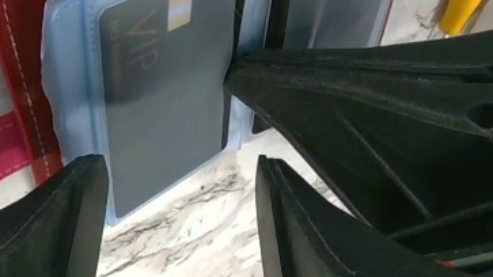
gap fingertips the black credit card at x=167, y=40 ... 3.7 centimeters
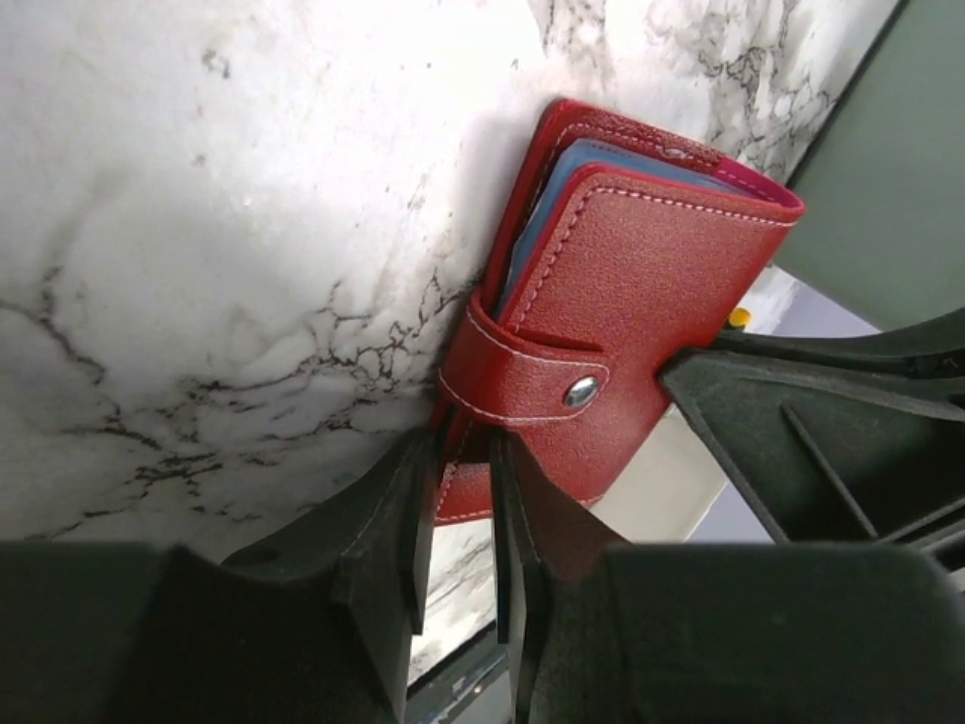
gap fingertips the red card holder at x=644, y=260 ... 6.3 centimeters
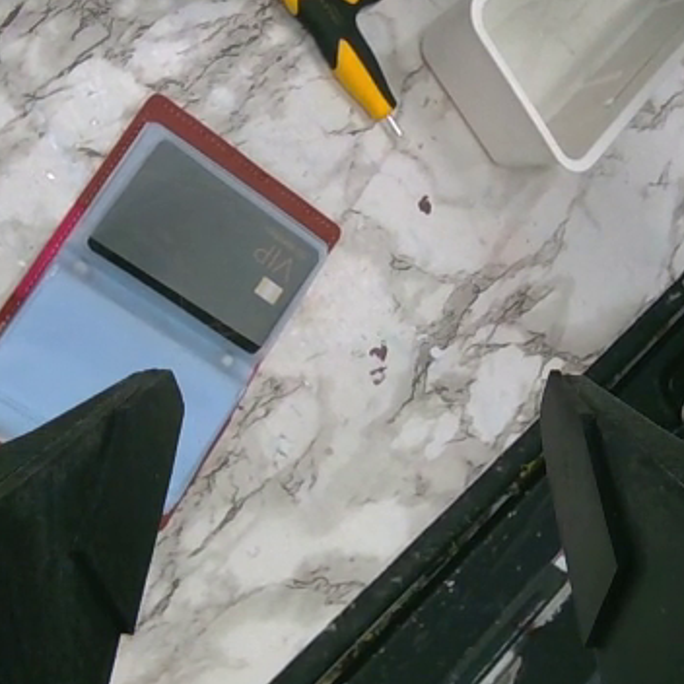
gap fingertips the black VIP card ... 19.2 centimeters
